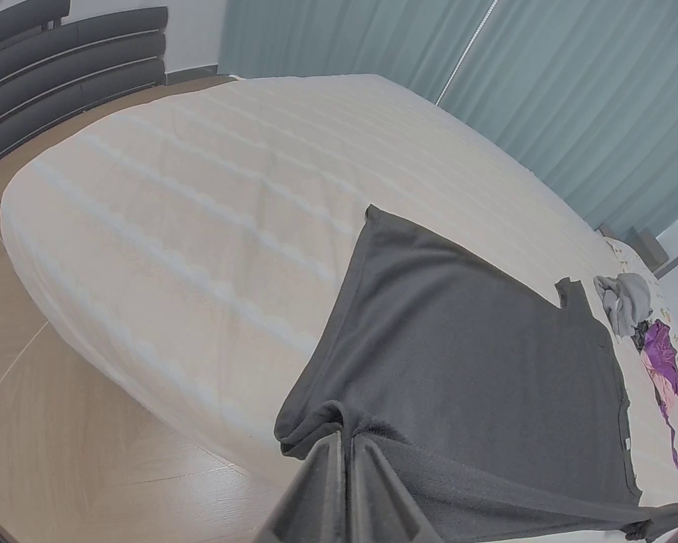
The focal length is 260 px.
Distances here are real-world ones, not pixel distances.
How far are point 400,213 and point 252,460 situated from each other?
34.7 centimetres

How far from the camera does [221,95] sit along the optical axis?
1.522ft

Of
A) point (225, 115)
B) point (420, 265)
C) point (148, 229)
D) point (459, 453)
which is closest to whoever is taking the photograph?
point (459, 453)

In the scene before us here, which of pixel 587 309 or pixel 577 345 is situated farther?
pixel 587 309

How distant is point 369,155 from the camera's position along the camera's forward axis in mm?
465

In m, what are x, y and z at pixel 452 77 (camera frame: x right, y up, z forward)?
(0.618, 1.104, 1.243)

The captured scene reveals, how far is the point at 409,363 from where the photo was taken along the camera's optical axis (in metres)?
0.21

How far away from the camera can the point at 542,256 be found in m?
0.49

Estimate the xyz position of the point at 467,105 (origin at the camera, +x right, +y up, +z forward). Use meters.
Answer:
(0.712, 0.965, 1.298)

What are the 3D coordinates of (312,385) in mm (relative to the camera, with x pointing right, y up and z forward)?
(-21, -85, 185)

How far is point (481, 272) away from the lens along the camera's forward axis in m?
0.34

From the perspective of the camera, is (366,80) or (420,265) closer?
(420,265)

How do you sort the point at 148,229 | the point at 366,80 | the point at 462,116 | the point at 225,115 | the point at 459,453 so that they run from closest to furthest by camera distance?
the point at 459,453, the point at 148,229, the point at 225,115, the point at 366,80, the point at 462,116

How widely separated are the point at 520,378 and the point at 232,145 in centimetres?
48.1

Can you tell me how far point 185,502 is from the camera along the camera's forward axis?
35.7 centimetres

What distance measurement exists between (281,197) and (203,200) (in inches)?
3.53

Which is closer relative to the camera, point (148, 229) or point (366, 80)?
point (148, 229)

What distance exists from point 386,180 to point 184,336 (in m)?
0.37

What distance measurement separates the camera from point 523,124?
3.954ft

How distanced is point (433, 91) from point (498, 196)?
1.13 metres

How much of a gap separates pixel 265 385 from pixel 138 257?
0.16 metres

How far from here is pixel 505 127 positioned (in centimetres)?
126.8

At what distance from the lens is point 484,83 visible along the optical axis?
118.1cm
